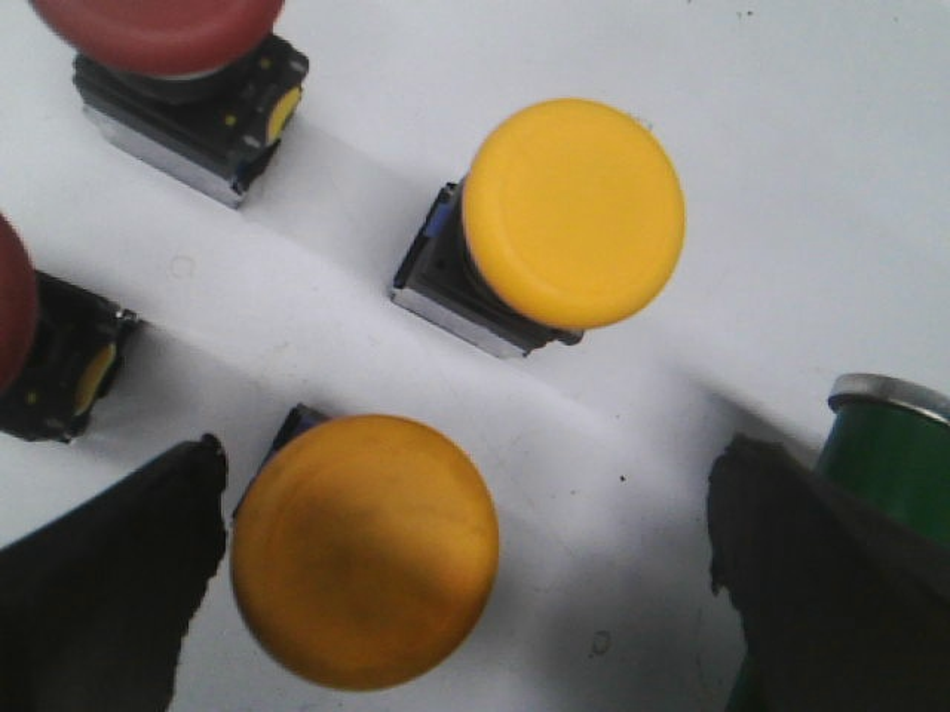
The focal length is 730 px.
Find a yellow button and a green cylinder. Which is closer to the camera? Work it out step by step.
Yellow button: at (364, 551), depth ≈ 10.4 cm
Green cylinder: at (883, 462), depth ≈ 13.7 cm
Compare the depths: 10.4 < 13.7
Closer: yellow button
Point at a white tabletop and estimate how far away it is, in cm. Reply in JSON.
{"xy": [831, 134], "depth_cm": 22.7}
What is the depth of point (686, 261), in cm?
20.9
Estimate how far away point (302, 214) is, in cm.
18.2
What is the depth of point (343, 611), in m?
0.102
